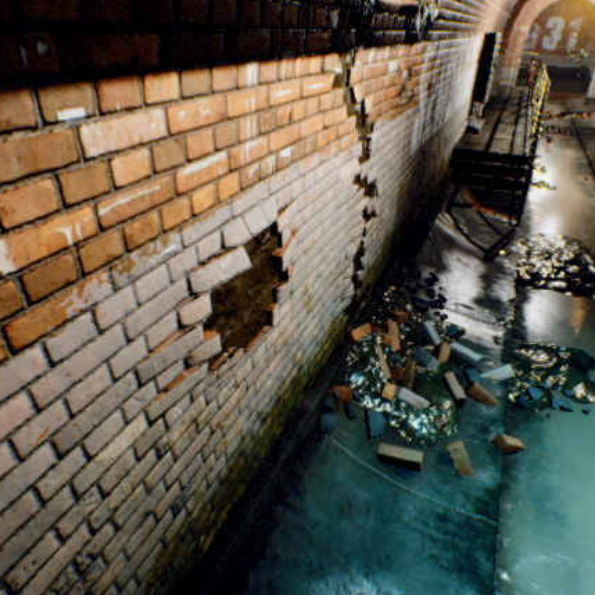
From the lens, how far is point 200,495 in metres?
2.07

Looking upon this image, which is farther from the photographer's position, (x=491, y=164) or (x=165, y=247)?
(x=491, y=164)

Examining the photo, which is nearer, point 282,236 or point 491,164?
point 282,236

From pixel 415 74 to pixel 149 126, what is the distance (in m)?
3.59

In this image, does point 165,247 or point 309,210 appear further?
point 309,210

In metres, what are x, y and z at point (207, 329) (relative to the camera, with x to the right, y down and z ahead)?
(-0.35, 0.13, 1.81)

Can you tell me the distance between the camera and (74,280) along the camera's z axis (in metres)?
1.19

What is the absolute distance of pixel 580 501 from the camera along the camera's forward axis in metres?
3.09

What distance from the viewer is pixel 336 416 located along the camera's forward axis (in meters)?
3.29

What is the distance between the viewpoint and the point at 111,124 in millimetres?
1176

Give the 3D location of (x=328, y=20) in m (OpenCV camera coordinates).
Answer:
(0.15, -1.29, 2.12)

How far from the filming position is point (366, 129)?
10.4 ft

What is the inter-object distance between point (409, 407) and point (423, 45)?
3.29 meters

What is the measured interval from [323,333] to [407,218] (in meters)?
2.79

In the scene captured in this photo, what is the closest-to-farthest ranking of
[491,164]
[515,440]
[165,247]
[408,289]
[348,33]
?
1. [165,247]
2. [348,33]
3. [515,440]
4. [408,289]
5. [491,164]

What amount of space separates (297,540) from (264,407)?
2.68ft

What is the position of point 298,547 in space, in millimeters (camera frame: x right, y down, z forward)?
(16, 1452, 2536)

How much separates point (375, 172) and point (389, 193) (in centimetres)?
76

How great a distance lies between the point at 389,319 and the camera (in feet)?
14.4

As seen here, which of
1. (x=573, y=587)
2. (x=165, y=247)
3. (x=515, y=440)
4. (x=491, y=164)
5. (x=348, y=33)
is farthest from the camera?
(x=491, y=164)

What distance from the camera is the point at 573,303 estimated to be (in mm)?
5451

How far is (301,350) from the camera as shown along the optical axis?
9.58 feet

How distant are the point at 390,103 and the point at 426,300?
226 cm
